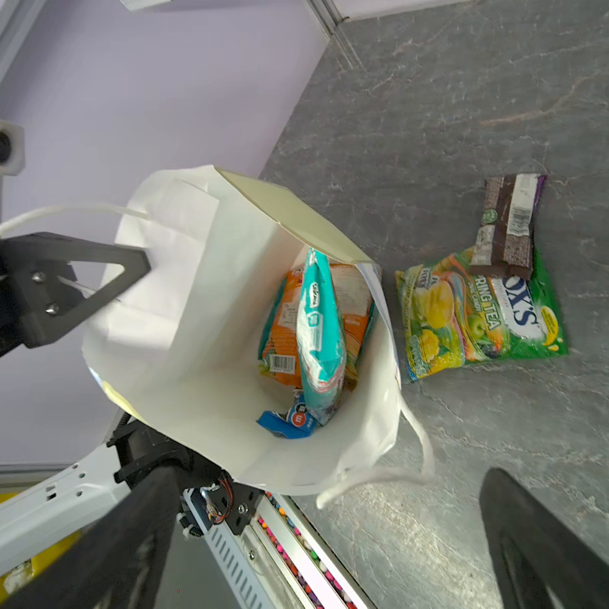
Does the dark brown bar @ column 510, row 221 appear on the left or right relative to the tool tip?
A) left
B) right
B)
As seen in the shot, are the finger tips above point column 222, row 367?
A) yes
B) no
B)
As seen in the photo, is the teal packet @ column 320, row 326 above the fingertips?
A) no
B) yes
B)
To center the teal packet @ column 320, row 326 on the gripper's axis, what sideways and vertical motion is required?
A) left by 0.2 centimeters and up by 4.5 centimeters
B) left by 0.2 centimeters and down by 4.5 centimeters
B)
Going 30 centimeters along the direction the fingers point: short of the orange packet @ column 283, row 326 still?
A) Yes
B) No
B)
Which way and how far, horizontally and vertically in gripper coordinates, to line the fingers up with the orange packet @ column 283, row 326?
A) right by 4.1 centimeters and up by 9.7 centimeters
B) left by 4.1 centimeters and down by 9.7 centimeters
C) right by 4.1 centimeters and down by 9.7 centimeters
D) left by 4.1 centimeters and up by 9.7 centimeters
B)
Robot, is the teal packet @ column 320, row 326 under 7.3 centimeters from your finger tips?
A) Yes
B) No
B)
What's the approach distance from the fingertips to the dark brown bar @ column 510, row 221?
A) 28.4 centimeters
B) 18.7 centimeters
A)
